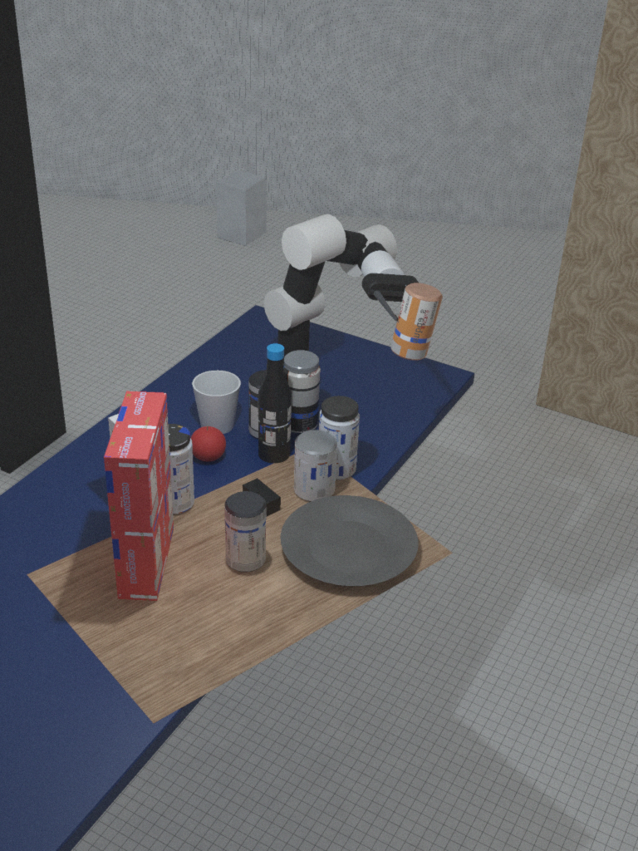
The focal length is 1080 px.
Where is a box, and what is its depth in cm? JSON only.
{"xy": [139, 494], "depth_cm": 157.1}
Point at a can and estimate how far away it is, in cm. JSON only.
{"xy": [416, 321], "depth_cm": 184.5}
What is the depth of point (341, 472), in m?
1.95
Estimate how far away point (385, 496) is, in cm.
327.4
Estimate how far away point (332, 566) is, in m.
1.77
